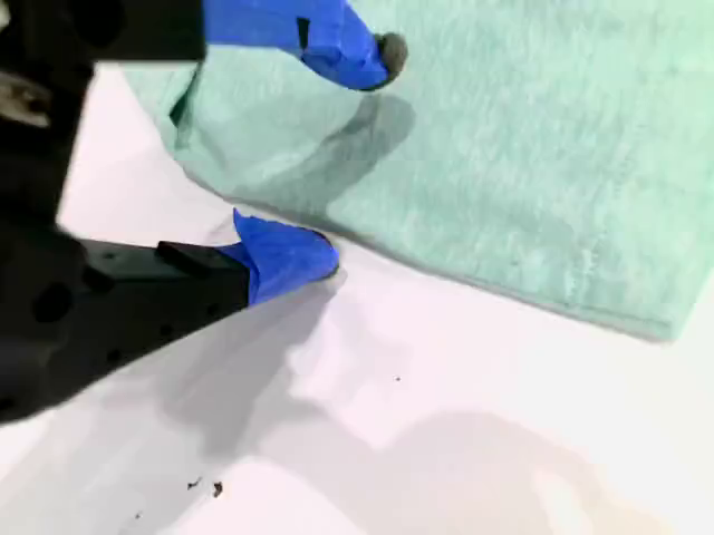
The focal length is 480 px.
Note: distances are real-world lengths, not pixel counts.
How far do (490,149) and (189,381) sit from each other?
121 mm

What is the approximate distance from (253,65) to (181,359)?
4.61 inches

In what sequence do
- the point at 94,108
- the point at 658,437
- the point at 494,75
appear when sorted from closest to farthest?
1. the point at 658,437
2. the point at 494,75
3. the point at 94,108

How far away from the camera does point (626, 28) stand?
14.3 centimetres

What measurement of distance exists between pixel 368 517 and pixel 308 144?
125 millimetres

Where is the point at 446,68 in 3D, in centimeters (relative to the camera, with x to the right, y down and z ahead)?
(2.1, -6.7, 15.6)

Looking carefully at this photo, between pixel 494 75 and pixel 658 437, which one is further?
pixel 494 75

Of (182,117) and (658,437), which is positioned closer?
(658,437)

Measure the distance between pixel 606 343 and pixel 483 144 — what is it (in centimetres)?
7.0

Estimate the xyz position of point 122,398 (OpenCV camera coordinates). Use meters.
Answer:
(-0.082, 0.049, 0.155)

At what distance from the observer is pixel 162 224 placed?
177 millimetres

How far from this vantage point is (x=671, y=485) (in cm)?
11.0

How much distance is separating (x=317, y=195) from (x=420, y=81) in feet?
0.173

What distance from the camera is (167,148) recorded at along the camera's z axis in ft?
0.606

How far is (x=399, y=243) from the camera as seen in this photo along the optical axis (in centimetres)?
14.4

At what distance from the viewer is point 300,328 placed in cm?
14.9

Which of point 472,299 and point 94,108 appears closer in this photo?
point 472,299

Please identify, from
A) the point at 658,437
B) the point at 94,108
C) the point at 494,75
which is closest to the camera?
the point at 658,437

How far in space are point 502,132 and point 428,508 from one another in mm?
114

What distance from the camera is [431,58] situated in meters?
0.159

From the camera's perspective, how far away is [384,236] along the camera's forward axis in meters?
0.146

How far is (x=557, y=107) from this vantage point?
0.141 meters

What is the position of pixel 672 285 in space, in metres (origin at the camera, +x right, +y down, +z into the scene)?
(0.071, 0.008, 0.120)
